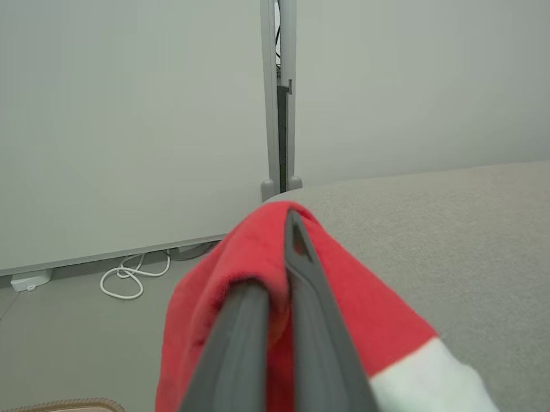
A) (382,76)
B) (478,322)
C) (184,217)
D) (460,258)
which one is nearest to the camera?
(478,322)

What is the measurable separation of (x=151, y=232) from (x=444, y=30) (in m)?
0.929

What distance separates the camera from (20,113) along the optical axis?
0.582 m

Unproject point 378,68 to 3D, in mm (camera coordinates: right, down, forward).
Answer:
(257, -343, 688)

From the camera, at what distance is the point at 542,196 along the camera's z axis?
418 mm

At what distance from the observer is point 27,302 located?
755 mm

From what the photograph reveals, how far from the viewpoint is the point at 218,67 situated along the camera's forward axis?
2.038 ft

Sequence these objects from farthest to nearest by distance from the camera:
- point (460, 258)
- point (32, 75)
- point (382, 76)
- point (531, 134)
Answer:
point (531, 134) → point (382, 76) → point (32, 75) → point (460, 258)

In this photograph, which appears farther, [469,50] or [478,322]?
[469,50]

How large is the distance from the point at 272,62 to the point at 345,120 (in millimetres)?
241

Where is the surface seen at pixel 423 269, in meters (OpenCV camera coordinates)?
(0.164, 0.070, 0.305)

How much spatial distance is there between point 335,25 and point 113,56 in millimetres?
478

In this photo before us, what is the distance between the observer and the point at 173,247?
2.758 ft

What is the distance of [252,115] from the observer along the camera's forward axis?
2.266ft

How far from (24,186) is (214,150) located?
45.2cm

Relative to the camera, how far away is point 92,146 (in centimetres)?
64.9

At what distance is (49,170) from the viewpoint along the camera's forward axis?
0.654 meters

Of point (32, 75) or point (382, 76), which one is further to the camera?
point (382, 76)

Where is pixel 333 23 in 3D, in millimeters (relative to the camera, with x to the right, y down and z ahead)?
(130, -409, 617)

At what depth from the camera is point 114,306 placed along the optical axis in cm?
73.8

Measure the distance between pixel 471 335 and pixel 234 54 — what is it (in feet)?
2.099

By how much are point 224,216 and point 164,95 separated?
35.2cm

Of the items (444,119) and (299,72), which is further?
(444,119)
